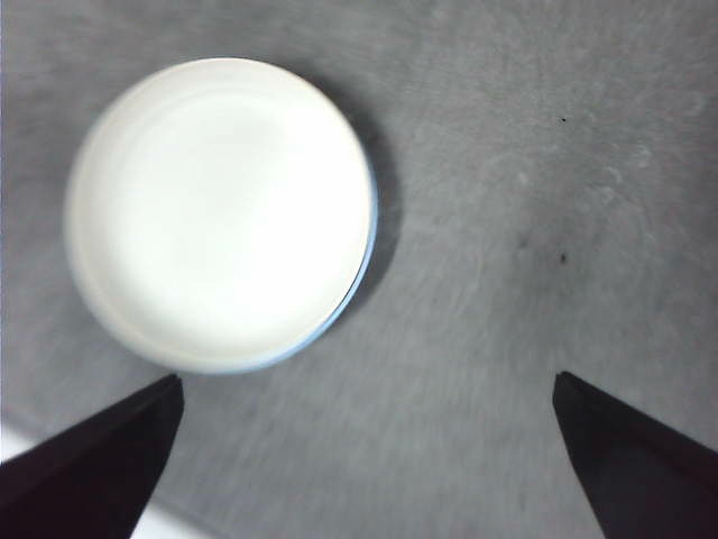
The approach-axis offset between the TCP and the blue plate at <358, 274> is 17.8 cm.
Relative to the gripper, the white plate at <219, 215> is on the left.
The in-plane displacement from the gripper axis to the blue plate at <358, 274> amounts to 0.6 cm to the left and 4.2 cm down.
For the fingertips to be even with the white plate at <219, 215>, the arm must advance 23.4 cm.
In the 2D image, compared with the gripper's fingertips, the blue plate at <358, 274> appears higher.
